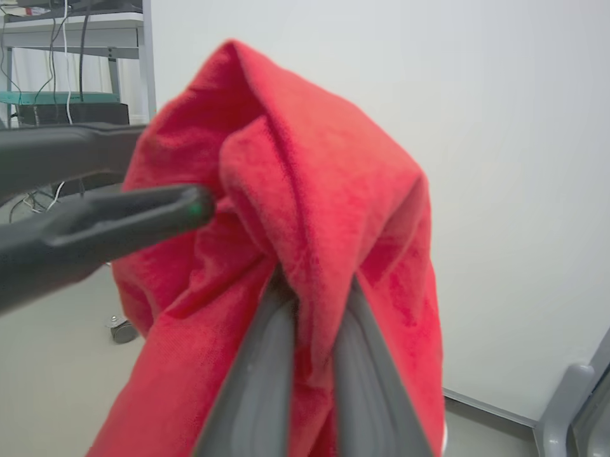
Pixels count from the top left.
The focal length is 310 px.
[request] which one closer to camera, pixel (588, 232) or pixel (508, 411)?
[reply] pixel (588, 232)
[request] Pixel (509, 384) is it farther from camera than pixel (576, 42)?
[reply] yes
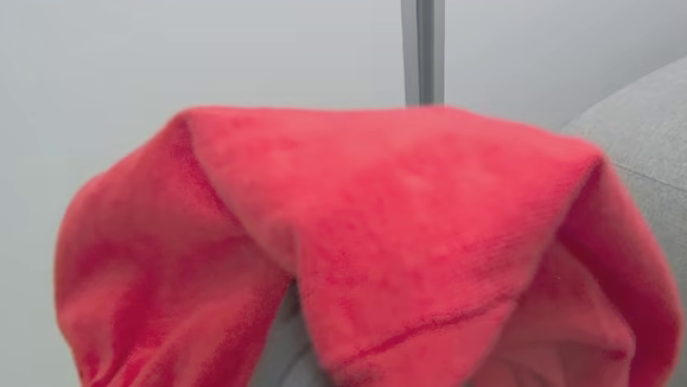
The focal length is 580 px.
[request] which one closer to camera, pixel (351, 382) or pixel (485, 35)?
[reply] pixel (351, 382)
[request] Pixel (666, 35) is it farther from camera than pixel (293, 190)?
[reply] yes
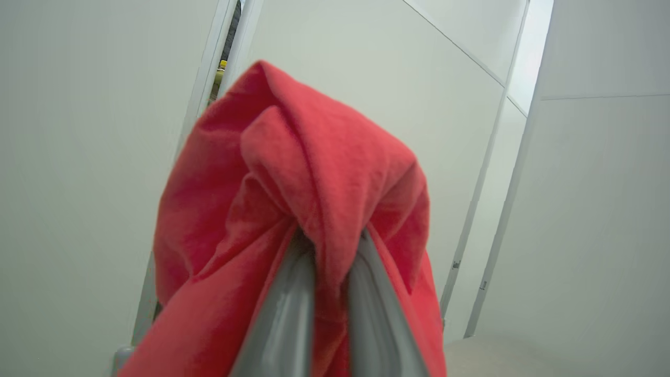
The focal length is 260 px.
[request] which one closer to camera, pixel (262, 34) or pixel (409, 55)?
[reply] pixel (262, 34)
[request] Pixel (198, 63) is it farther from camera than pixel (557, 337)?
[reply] no
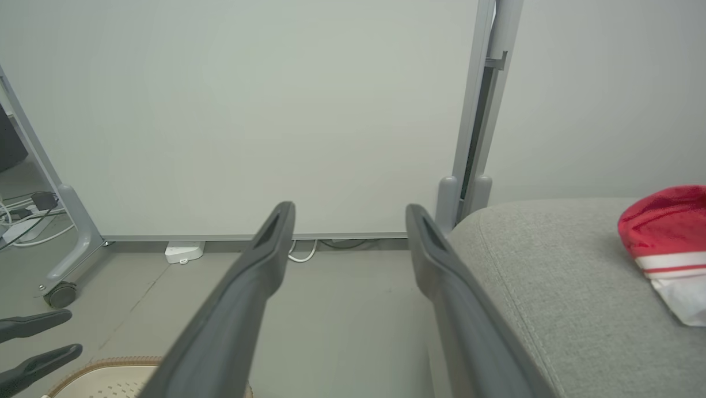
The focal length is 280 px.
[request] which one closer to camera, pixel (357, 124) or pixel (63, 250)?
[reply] pixel (357, 124)
